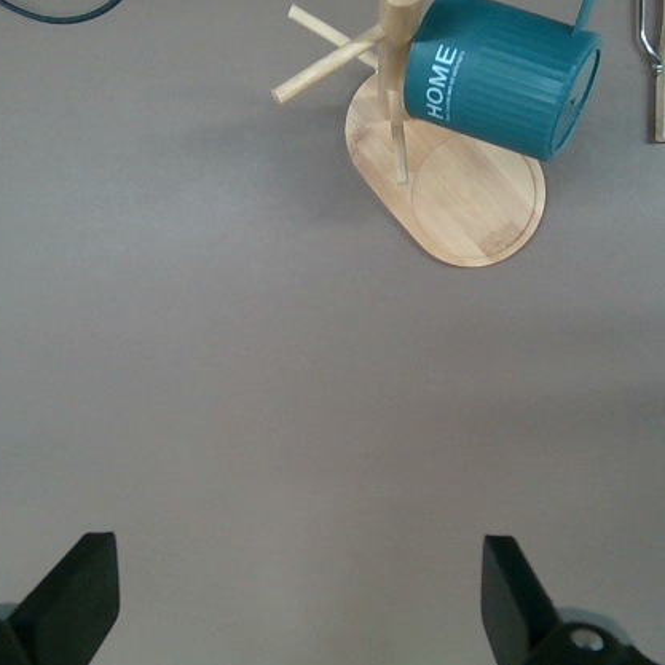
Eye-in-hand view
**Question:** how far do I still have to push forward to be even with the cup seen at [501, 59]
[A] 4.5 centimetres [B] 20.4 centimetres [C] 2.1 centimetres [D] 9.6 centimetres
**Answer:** B

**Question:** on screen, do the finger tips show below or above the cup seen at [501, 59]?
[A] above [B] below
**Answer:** B

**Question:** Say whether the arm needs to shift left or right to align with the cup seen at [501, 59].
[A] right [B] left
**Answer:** A

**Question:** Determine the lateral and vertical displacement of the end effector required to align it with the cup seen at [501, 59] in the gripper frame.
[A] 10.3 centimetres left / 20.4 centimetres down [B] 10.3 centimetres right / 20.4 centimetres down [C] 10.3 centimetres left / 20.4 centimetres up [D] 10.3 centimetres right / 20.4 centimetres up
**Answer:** D

